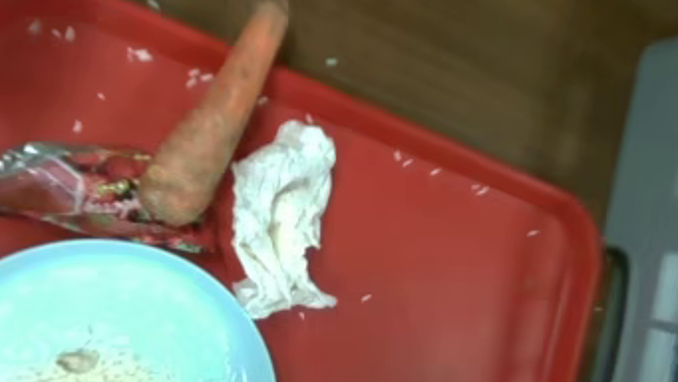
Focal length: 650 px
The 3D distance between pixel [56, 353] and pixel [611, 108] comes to 15.7 inches.
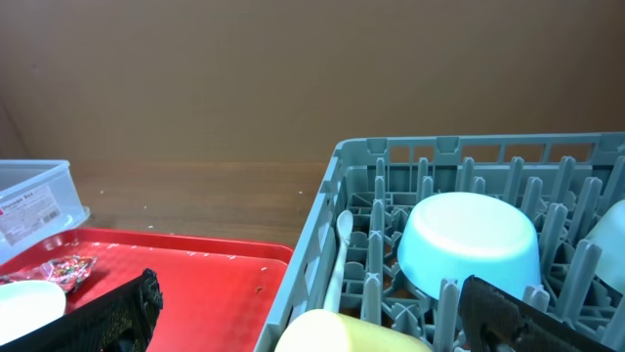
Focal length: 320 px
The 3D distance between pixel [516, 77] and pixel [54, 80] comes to 37.7 inches.
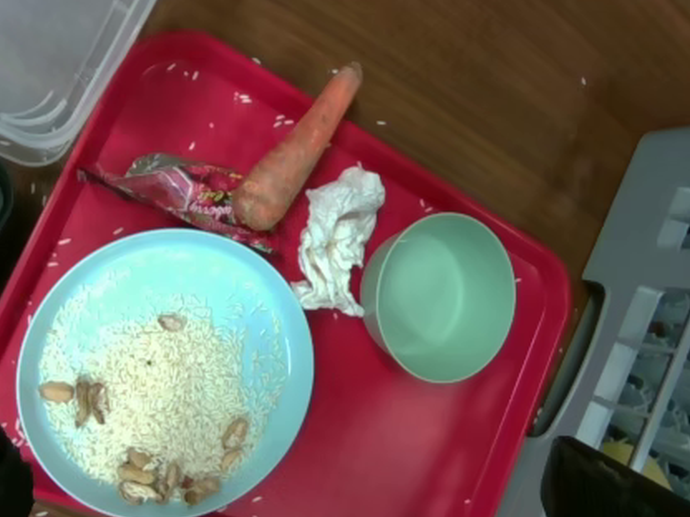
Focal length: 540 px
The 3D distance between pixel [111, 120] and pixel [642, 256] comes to 16.6 inches.
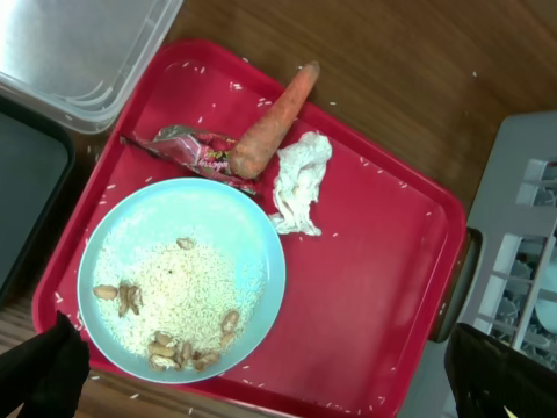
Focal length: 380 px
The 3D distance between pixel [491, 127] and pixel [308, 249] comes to 12.0 inches.
